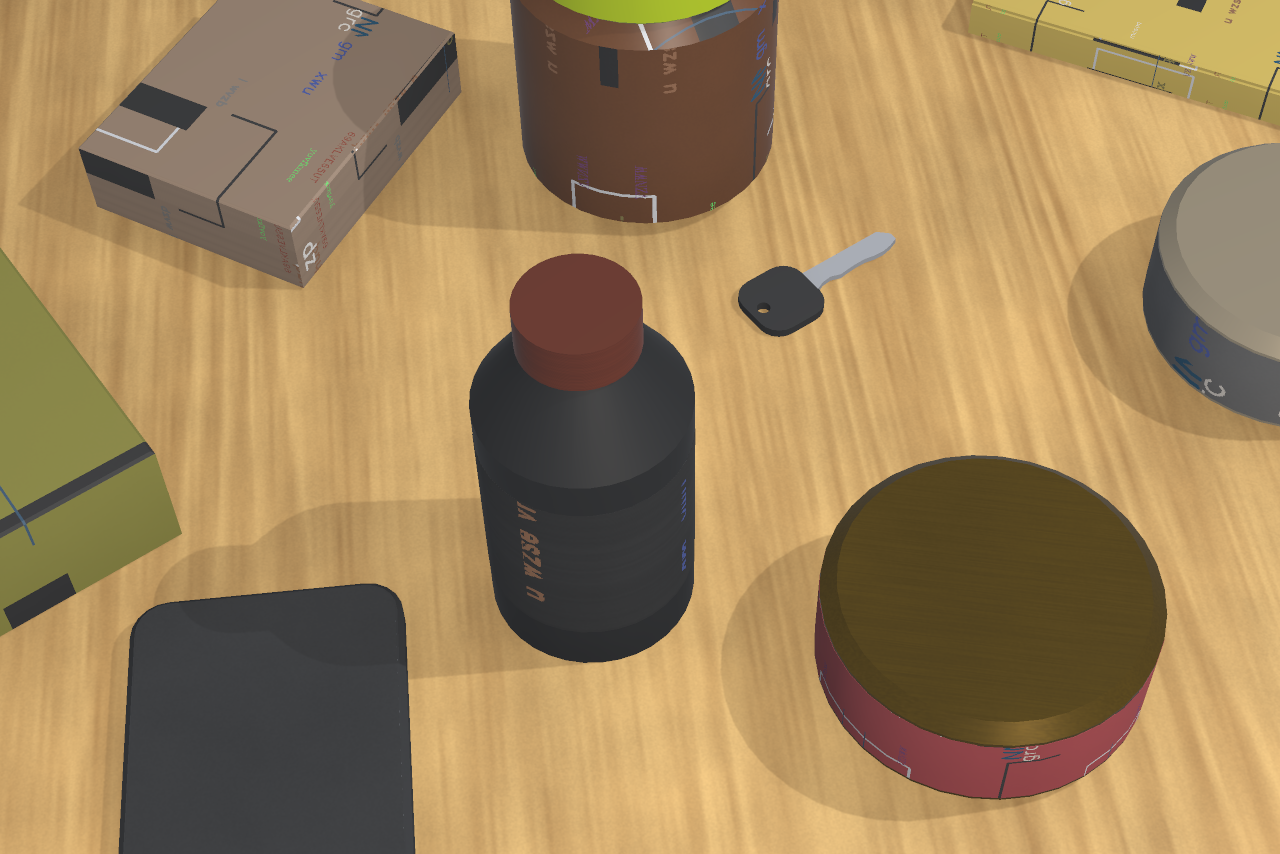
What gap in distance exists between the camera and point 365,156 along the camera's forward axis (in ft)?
2.051

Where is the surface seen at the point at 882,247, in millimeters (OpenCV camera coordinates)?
(72, -54, 623)

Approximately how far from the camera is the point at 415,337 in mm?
608

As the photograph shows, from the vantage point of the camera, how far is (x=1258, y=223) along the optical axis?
582 millimetres

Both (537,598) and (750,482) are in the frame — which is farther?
(750,482)

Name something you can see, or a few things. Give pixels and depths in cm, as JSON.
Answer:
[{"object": "can", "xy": [987, 626], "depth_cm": 50.4}, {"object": "key", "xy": [801, 290], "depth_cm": 61.3}]

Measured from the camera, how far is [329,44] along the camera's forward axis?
2.120ft

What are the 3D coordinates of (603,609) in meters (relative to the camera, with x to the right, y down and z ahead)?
(-0.009, 0.045, 0.520)

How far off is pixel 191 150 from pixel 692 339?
159 mm

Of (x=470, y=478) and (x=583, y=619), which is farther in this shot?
(x=470, y=478)

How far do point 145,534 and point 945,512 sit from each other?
8.32 inches

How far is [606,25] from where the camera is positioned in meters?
0.572

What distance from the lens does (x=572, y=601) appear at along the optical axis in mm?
517

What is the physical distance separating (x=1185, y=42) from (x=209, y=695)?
1.196 feet

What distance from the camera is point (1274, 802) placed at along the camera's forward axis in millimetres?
512

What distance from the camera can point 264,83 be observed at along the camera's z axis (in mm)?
636

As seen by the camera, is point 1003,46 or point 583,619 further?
point 1003,46

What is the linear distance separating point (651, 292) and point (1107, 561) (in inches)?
6.64
